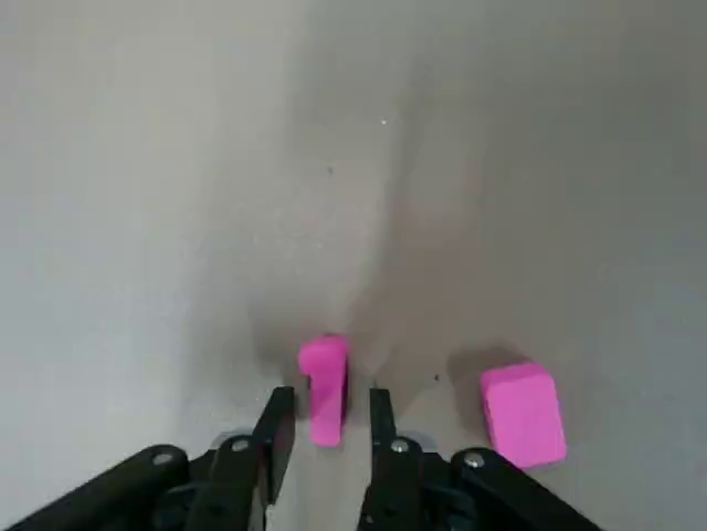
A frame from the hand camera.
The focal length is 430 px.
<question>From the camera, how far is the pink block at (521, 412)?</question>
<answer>14.5 centimeters</answer>
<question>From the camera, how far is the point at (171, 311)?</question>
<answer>16.0 centimeters</answer>
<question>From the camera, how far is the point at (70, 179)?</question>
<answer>15.4 centimeters</answer>
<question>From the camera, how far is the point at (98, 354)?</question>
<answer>16.5 centimeters</answer>
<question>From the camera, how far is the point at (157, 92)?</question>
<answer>14.8 centimeters</answer>
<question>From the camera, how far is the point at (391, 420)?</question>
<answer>12.5 centimeters</answer>
